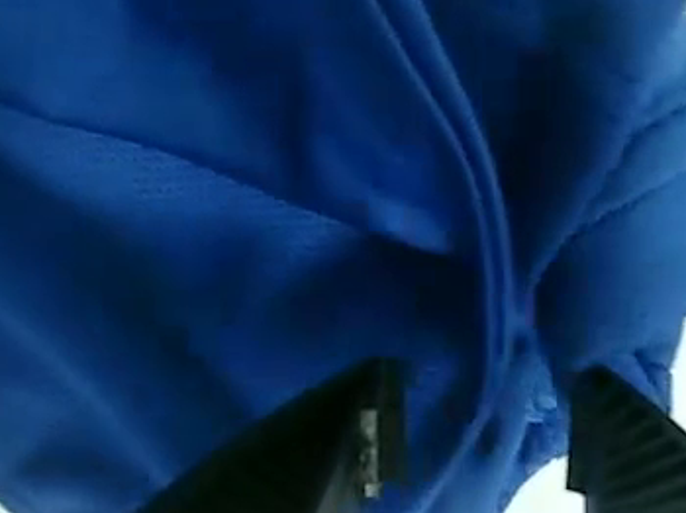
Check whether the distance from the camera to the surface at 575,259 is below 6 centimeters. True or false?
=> False.
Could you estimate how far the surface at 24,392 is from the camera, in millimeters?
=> Looking through the camera, the surface at 24,392 is about 142 millimeters away.
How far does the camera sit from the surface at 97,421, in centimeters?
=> The range from the camera to the surface at 97,421 is 14.4 centimeters.
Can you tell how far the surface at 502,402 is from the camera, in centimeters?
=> Looking through the camera, the surface at 502,402 is about 13.8 centimeters away.
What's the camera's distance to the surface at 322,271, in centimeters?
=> Relative to the camera, the surface at 322,271 sits at a depth of 14.0 centimeters.
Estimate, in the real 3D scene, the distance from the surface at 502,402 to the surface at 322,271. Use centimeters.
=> The real-world distance between the surface at 502,402 and the surface at 322,271 is approximately 3.5 centimeters.
